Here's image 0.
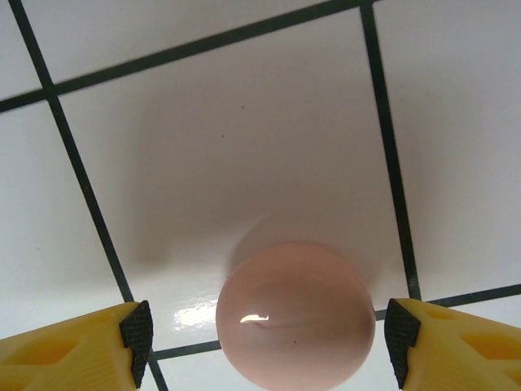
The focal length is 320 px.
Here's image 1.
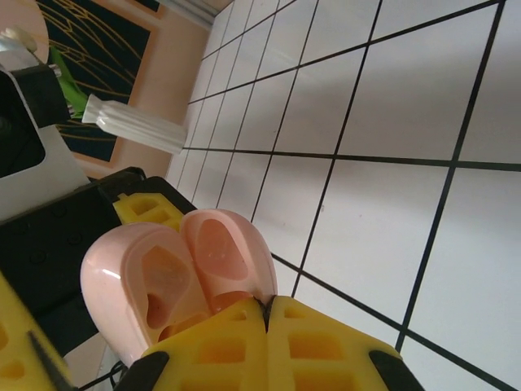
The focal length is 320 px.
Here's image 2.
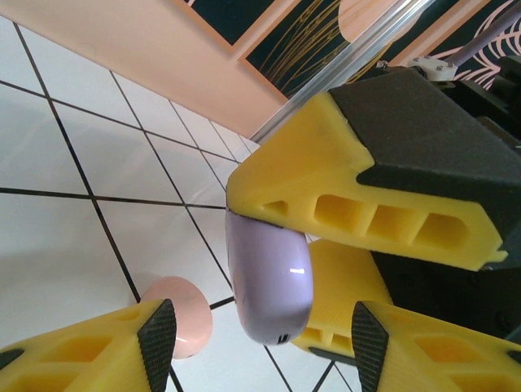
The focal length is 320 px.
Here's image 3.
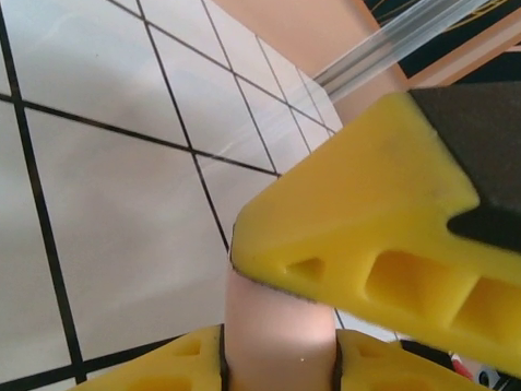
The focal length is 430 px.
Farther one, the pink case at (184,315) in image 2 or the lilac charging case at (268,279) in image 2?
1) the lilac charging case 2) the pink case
2)
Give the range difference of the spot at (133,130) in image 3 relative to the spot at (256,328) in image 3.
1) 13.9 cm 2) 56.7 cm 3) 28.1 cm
1)
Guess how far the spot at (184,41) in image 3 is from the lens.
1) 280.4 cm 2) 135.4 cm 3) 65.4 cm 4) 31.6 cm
4)
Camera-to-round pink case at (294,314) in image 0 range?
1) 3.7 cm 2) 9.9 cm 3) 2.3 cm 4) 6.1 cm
2)
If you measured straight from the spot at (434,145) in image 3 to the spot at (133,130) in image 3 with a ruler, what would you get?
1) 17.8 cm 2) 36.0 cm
1)
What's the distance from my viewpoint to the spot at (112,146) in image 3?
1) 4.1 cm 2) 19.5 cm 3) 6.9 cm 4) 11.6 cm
2)
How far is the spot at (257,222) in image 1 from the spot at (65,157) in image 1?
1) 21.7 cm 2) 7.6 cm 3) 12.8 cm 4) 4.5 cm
1)
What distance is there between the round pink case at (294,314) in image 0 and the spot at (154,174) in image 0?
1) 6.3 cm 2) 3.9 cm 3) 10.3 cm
1)
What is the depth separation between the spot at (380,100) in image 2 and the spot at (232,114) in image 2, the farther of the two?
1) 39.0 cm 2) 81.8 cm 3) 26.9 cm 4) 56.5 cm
4)
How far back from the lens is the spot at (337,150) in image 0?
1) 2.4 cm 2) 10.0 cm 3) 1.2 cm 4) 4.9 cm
2)
